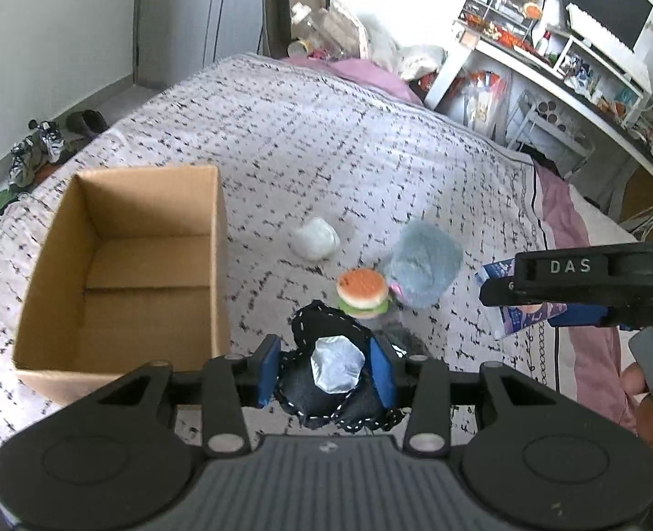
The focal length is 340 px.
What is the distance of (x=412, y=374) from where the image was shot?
3.83 inches

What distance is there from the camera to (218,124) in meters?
0.496

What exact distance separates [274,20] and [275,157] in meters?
0.578

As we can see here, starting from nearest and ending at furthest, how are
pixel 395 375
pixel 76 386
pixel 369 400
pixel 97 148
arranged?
pixel 395 375, pixel 369 400, pixel 76 386, pixel 97 148

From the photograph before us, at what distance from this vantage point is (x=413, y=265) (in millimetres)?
306

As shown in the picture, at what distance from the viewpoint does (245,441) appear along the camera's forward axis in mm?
61

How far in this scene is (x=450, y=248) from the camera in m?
0.313

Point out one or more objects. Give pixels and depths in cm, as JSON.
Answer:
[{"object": "patterned bedspread", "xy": [331, 147], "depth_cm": 52.0}, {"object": "white soft ball", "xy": [314, 239], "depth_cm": 35.2}, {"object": "black stitched soft pouch", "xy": [331, 391], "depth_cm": 13.4}, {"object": "burger toy", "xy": [363, 292], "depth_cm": 31.0}, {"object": "open cardboard box", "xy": [124, 267], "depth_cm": 30.4}, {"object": "fluffy grey-blue plush", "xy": [425, 265], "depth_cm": 30.4}]

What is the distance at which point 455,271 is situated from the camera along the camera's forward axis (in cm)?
30.9

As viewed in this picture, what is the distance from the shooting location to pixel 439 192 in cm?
49.3

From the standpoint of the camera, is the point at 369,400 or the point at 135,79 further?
the point at 135,79

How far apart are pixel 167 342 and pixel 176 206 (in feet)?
0.432

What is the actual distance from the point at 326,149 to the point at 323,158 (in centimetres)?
2.6

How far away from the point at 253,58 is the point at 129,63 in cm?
112.5

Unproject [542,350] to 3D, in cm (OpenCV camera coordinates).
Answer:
(27.8, 11.1, 36.9)

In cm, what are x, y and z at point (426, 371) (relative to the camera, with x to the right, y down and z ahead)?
(2.8, 3.0, 9.0)

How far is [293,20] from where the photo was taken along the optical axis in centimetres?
75.9

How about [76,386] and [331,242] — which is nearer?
[76,386]
